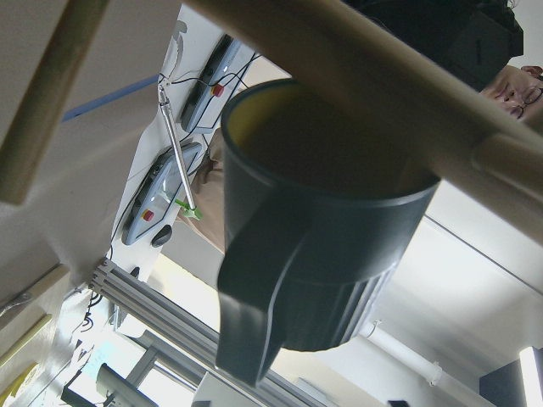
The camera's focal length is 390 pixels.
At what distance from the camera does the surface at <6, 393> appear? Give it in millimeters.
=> It's about 597 millimeters away.
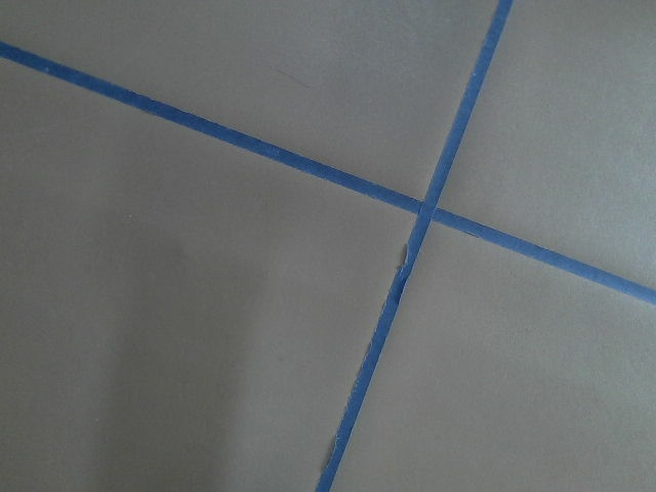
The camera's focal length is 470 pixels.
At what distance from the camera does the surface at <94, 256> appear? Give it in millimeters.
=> It's about 335 millimeters away.
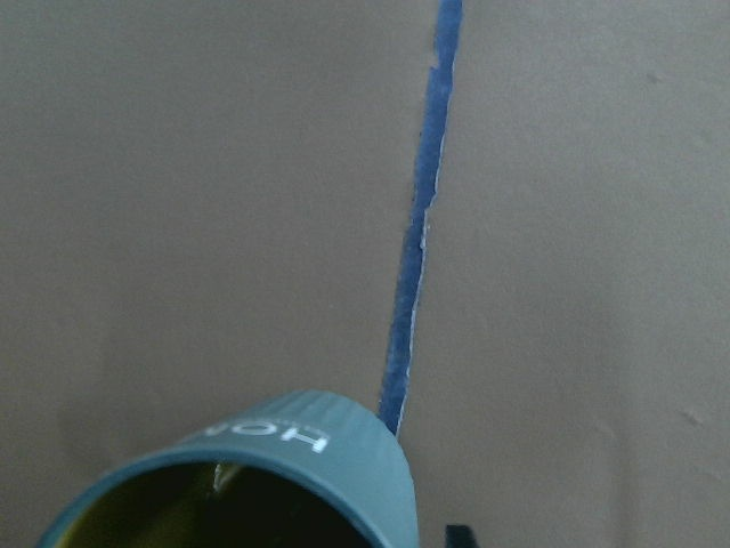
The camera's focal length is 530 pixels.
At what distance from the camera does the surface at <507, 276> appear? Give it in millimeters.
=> It's about 195 millimeters away.
